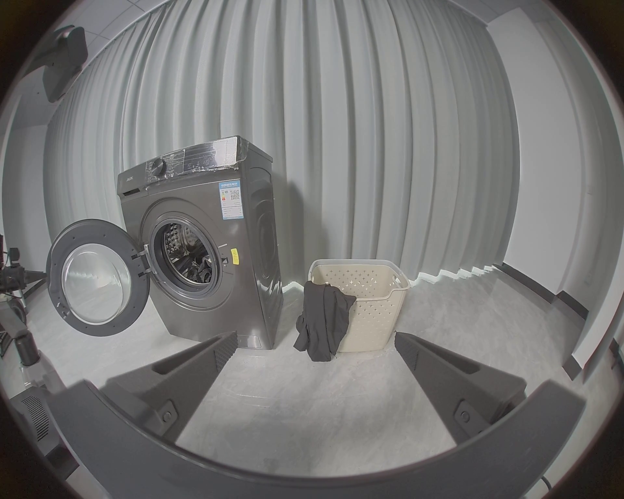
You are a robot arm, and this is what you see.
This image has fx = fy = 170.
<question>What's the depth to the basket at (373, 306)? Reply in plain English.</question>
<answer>The basket at (373, 306) lies at roughly 23.2 inches from the camera.</answer>
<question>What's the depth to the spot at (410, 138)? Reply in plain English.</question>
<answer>The spot at (410, 138) lies at roughly 34.1 inches from the camera.</answer>
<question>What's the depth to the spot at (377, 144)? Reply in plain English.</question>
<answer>The spot at (377, 144) lies at roughly 34.1 inches from the camera.</answer>
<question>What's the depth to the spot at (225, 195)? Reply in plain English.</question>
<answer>The spot at (225, 195) lies at roughly 17.8 inches from the camera.</answer>
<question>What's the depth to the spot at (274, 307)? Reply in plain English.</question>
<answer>The spot at (274, 307) lies at roughly 31.1 inches from the camera.</answer>
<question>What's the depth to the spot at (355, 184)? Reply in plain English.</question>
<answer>The spot at (355, 184) lies at roughly 39.6 inches from the camera.</answer>
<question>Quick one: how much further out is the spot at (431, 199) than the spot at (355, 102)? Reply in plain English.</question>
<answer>Compared with the spot at (355, 102), the spot at (431, 199) is farther from the lens by 7.1 inches.</answer>
